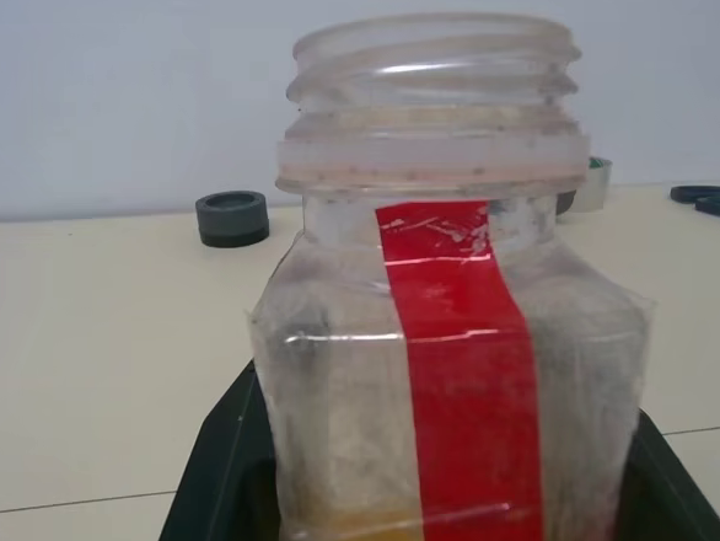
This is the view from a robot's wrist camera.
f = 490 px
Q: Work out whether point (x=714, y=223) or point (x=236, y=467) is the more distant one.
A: point (x=714, y=223)
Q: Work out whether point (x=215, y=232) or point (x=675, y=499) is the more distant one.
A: point (x=215, y=232)
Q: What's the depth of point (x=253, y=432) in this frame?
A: 6.7 cm
